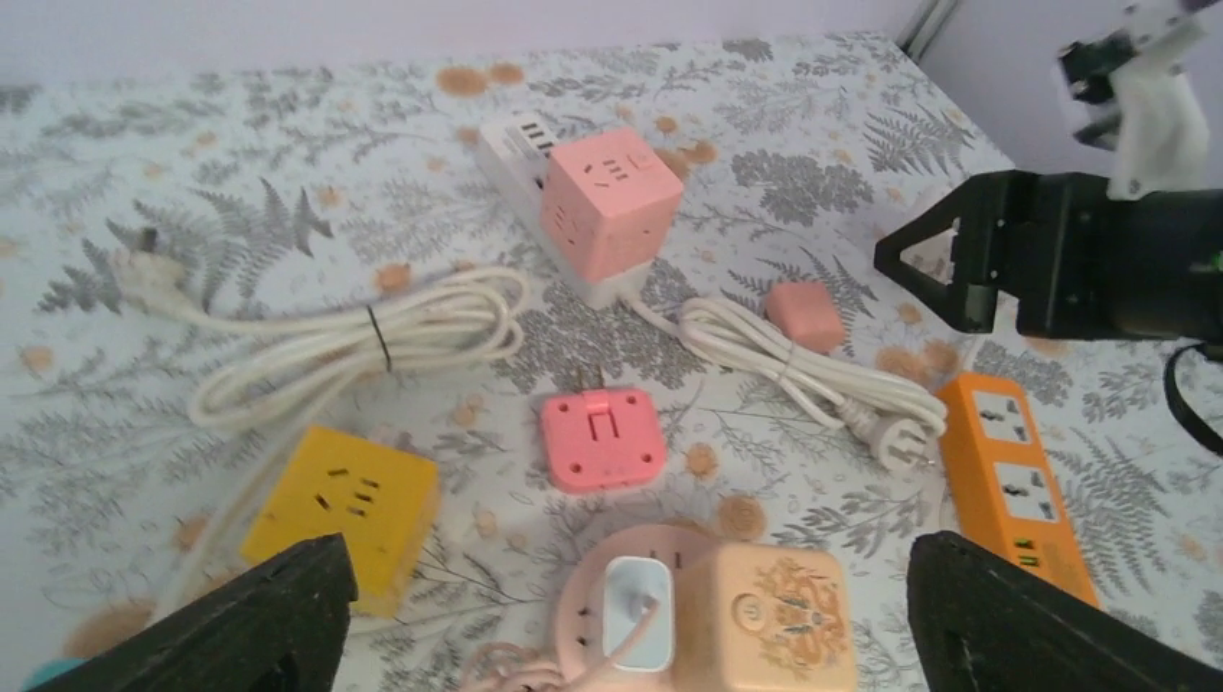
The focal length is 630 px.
Operator: If this photo were rotated 90 degrees clockwise, would the yellow cube adapter be above or below the pink plug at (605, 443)?
Robot: above
Operator: A list of the two items meant to run from right to left was accidentally written left to right. Which item heads that mistaken list, the pink plug or the yellow cube adapter?
Robot: the yellow cube adapter
